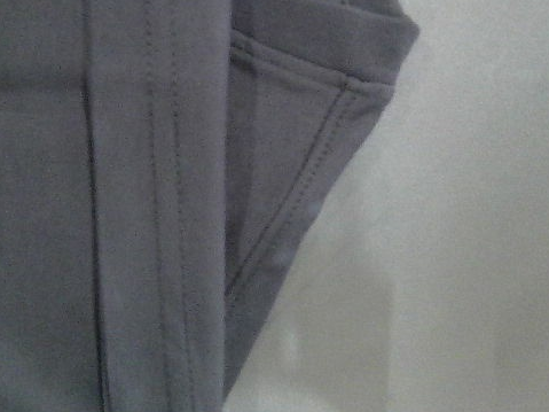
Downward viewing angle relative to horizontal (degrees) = 72
